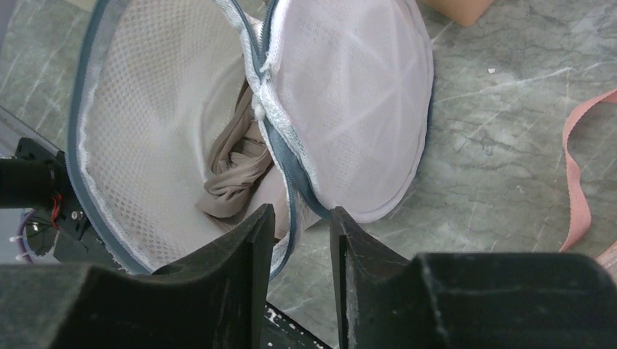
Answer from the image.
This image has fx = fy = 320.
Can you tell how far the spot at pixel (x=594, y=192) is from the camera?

0.199 meters

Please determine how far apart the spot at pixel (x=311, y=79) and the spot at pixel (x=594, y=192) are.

0.196 meters

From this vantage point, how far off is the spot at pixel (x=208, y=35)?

0.219 meters

